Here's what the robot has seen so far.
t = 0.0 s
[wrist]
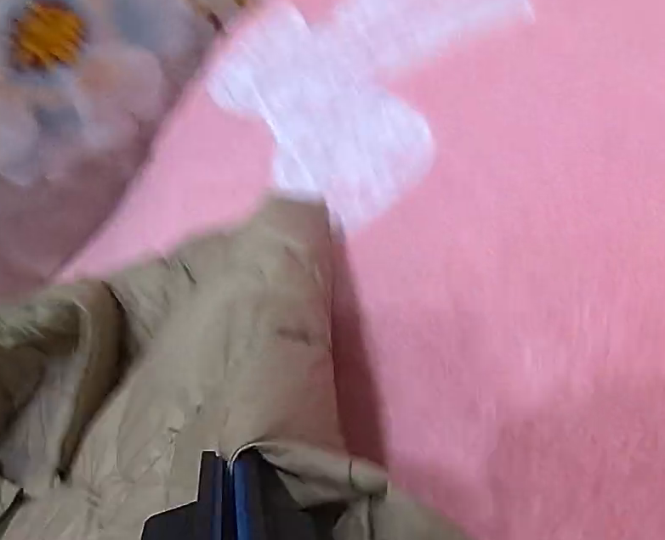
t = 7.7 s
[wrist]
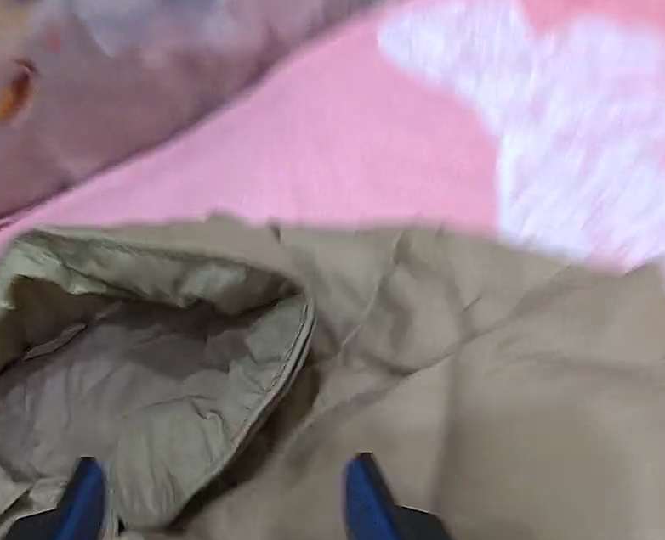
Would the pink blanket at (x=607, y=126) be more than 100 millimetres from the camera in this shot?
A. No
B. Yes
B
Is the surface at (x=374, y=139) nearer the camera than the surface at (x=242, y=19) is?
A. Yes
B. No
A
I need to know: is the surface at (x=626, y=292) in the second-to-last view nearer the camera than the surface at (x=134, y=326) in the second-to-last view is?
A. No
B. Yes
B
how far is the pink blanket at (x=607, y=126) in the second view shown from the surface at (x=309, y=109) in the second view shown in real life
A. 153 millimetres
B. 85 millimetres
A
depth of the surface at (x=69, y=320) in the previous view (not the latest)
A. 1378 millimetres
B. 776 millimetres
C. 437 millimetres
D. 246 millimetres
D
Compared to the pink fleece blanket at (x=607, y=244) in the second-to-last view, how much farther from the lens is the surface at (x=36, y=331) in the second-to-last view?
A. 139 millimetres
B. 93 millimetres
B
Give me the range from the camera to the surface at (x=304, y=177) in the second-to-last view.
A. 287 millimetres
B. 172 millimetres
A
